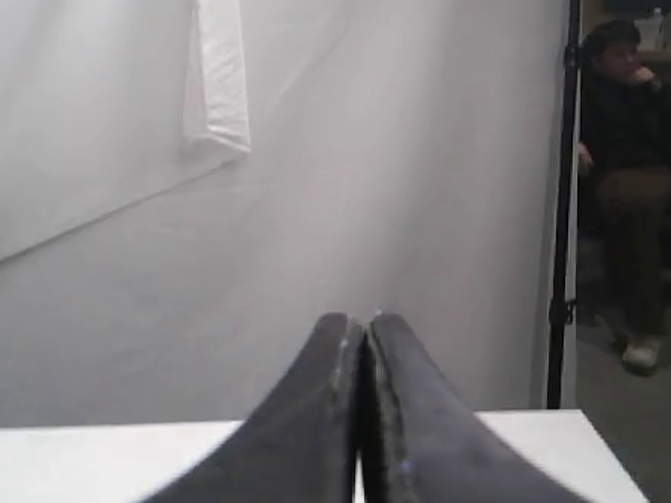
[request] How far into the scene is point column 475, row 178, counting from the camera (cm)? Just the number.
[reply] 119.9
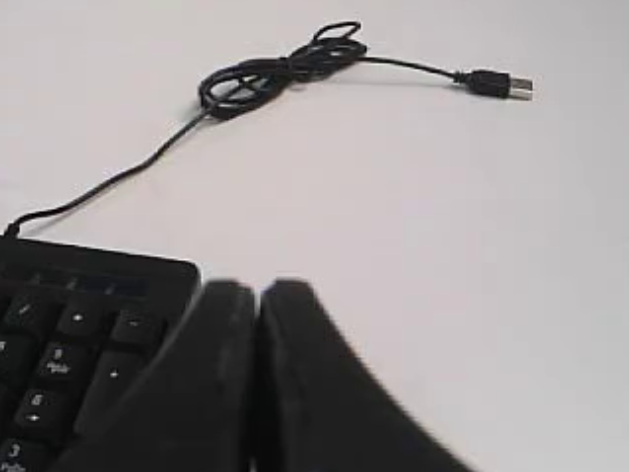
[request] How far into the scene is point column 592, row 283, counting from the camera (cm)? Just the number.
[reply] 41.2
